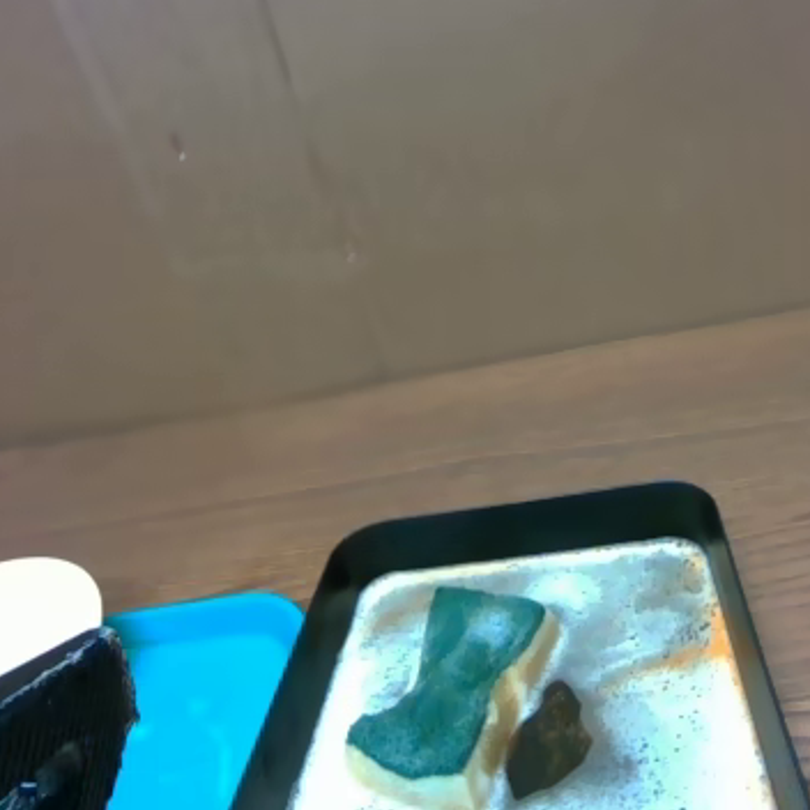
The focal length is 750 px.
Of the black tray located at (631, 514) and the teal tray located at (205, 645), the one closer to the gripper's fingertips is the black tray.
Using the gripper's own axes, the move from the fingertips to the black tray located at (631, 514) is 7.1 cm right, 13.3 cm down and 23.8 cm forward.
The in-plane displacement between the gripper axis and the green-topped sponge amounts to 2.1 cm left and 15.3 cm down.
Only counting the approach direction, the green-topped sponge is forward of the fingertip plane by 11.8 cm.
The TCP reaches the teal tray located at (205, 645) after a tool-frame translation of 14.6 cm left, 20.8 cm down and 22.6 cm forward.
